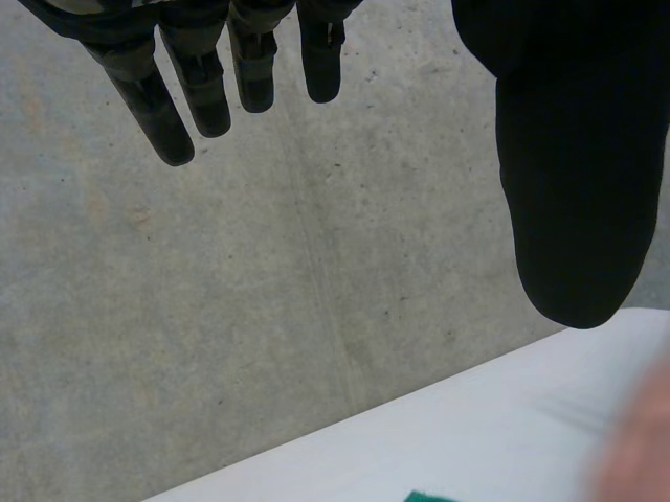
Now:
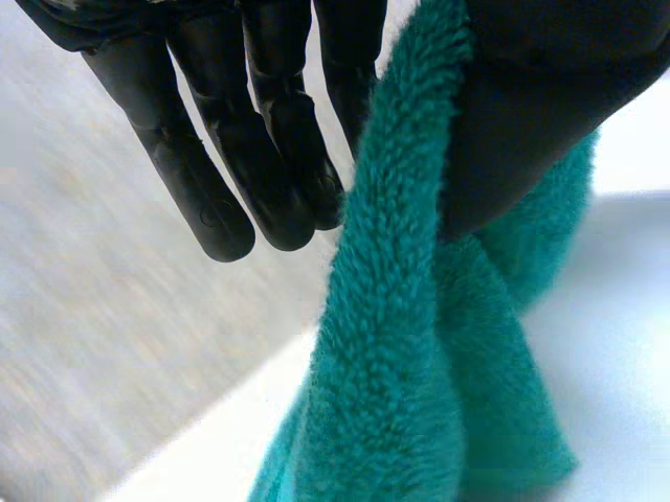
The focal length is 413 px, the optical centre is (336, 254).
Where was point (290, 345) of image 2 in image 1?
[277, 442]
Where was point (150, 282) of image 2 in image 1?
[175, 339]
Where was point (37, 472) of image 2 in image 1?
out of view
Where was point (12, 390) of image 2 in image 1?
[4, 399]
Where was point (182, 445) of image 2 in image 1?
out of view
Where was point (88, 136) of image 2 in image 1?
[178, 192]
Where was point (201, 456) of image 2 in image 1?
out of view
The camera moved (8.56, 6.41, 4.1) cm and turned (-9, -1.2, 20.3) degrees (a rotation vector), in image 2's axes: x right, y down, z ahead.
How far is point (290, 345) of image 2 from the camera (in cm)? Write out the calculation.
Same point in image 1: (277, 442)
Lens distortion: small
Without the rotation = (277, 442) rotated by (9, 1.2, -20.3) degrees = (343, 376)
Parallax in x = 343 - 290 = 53 px
Pixels from centre = 343 - 336 = 7 px
Depth = (focal length × move right - pixels from centre × move ahead) / parallax = (413 × 8.56 - 7 × 4.1) / 53 = (3535.28 - 28.7) / 53 = 3506.58 / 53 = 66.2 cm
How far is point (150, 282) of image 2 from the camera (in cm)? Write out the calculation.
Same point in image 1: (175, 339)
Lens distortion: small
Without the rotation = (175, 339) rotated by (9, 1.2, -20.3) degrees = (216, 321)
Parallax in x = 216 - 150 = 66 px
Pixels from centre = 216 - 336 = -120 px
Depth = (focal length × move right - pixels from centre × move ahead) / parallax = (413 × 8.56 - (-120) × 4.1) / 66 = (3535.28 - (-492)) / 66 = 4027.28 / 66 = 61.0 cm
